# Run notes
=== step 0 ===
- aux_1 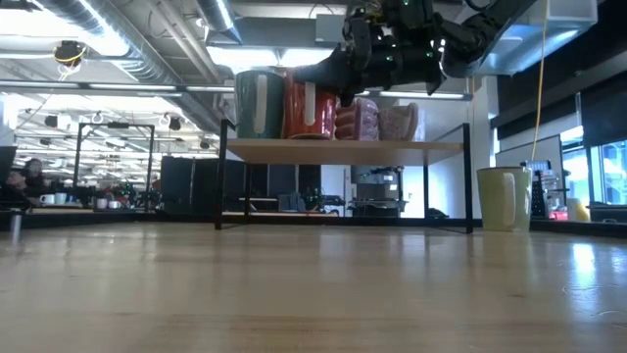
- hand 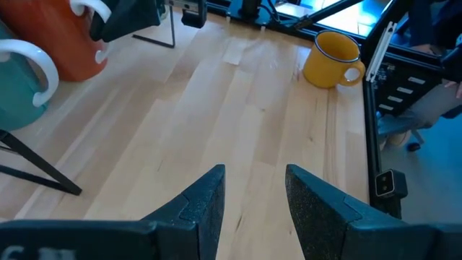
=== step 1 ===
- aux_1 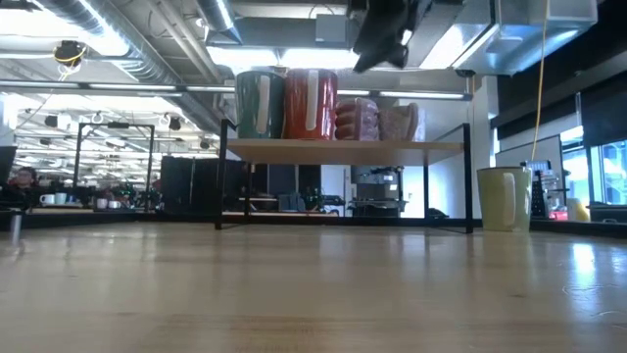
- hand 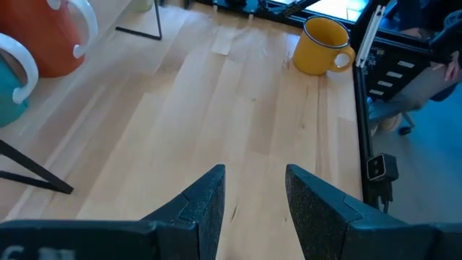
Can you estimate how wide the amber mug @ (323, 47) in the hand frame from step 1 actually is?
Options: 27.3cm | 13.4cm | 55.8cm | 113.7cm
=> 13.4cm
